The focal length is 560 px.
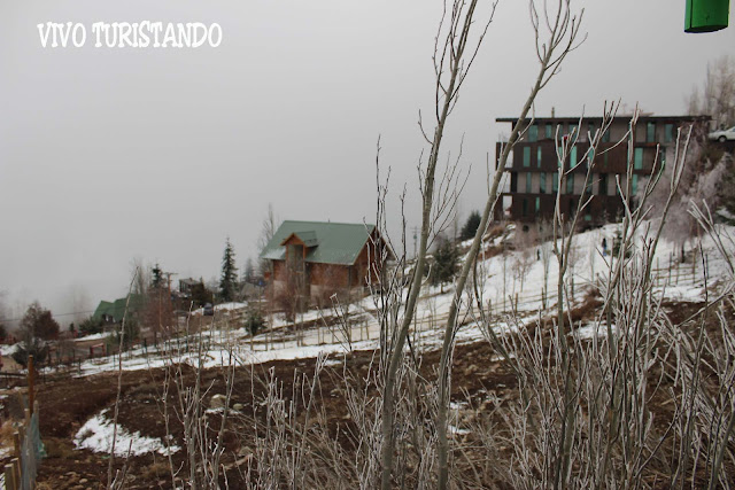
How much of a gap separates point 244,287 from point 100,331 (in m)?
8.80

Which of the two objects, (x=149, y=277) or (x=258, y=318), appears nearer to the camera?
(x=258, y=318)

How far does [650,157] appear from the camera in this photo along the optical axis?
3253 cm

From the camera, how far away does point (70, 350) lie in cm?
2381

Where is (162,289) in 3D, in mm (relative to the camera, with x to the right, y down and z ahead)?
(-9693, 2118, 26344)

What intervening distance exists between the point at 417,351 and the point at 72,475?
23.6 ft

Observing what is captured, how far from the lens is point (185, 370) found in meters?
15.1

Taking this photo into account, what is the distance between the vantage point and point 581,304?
53.4 feet

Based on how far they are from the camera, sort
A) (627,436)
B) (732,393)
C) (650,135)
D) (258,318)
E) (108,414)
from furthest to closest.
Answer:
(650,135), (258,318), (108,414), (732,393), (627,436)

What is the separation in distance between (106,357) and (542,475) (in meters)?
25.5

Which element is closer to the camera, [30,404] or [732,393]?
[732,393]

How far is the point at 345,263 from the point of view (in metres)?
28.7

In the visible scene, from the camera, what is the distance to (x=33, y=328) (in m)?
24.2

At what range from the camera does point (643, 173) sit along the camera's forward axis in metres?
31.3

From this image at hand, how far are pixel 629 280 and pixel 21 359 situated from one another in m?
25.5

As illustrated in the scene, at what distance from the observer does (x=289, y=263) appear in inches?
1160

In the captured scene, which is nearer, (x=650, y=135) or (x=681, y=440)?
(x=681, y=440)

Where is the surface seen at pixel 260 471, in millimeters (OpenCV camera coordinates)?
(-423, 892, 2197)

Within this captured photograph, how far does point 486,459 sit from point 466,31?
1.96 metres

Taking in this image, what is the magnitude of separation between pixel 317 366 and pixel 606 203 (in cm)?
3526

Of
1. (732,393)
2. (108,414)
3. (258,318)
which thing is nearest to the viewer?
(732,393)

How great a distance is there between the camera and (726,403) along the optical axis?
2105 mm

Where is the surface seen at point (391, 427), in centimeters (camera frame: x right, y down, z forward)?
(8, 60, 182)
